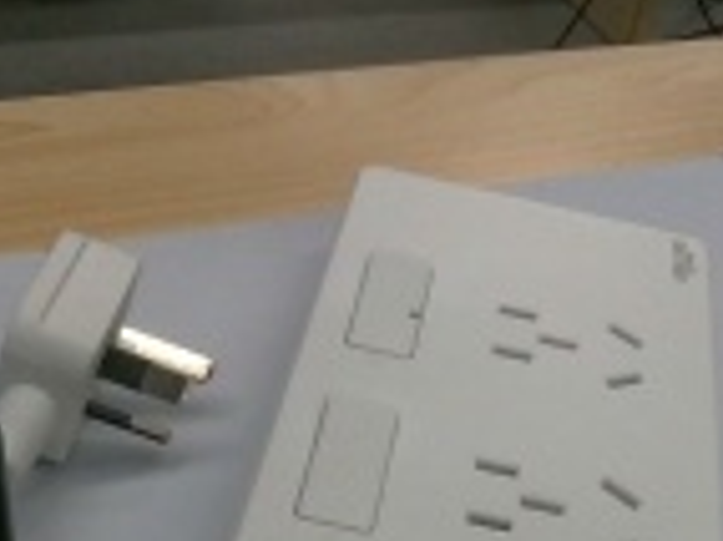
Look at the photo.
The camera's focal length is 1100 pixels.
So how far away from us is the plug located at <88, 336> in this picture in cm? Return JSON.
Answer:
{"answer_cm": 20.2}
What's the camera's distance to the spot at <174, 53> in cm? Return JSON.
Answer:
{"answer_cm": 153.0}
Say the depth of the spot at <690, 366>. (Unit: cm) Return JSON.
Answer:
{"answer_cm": 22.8}
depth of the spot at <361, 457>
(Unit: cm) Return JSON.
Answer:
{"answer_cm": 19.7}
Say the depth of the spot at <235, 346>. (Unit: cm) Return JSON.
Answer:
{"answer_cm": 25.1}
